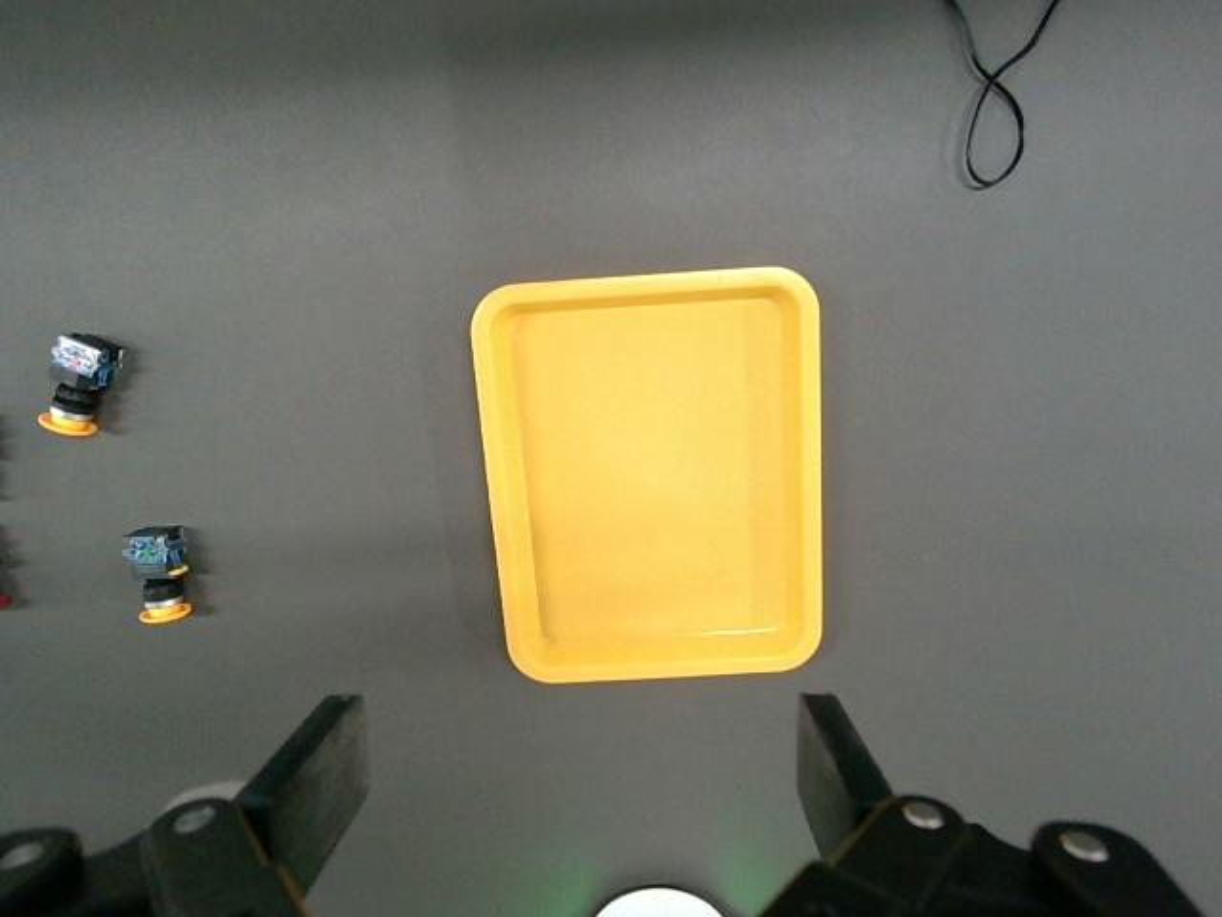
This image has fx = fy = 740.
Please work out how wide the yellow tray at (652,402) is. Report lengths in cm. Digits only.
26.6
